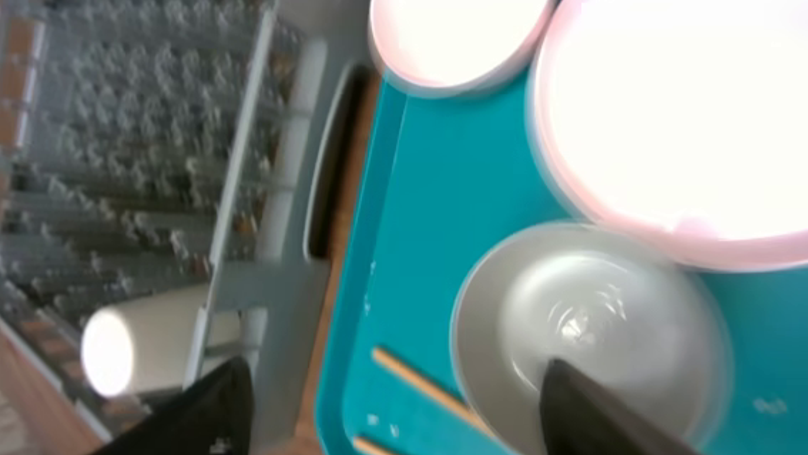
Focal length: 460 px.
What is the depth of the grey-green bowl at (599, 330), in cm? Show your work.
Actual size ≈ 13.7 cm
Edge pixels: (452, 357), (722, 321)
Size in the image = √((722 - 452)² + (357 - 321)²) = 272 px
Distance from the camera = focal length · actual size / size in the image = 460 · 13.7 / 272 = 23.2 cm
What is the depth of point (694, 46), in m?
0.239
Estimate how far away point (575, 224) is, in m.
0.253
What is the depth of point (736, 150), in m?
0.226
